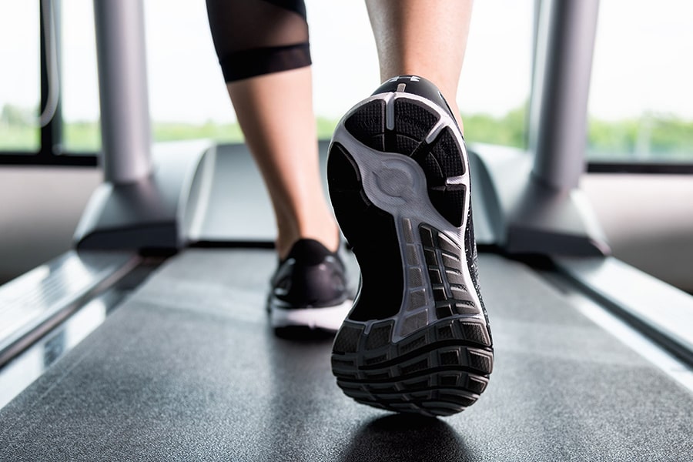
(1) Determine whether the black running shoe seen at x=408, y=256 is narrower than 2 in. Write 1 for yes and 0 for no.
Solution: 0
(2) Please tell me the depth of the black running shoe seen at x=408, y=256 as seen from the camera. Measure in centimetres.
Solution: 75.0 cm
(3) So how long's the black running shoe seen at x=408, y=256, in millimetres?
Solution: 250 mm
